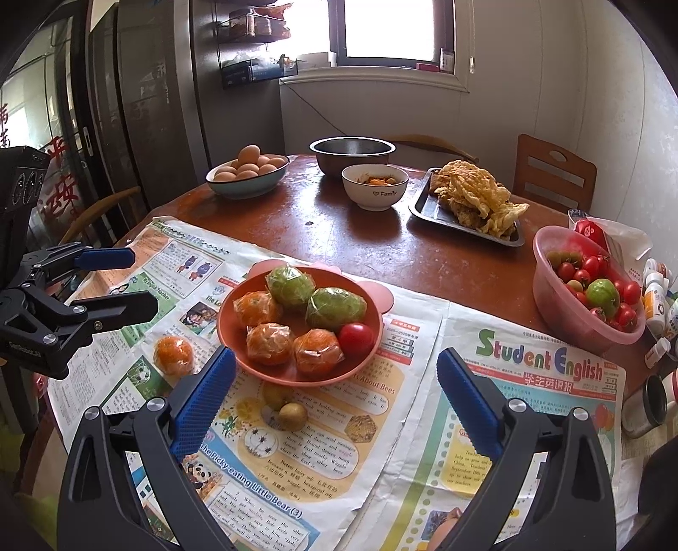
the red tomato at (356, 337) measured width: 1.2 inches
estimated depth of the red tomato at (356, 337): 8.1 inches
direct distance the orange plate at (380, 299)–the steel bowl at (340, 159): 13.4 inches
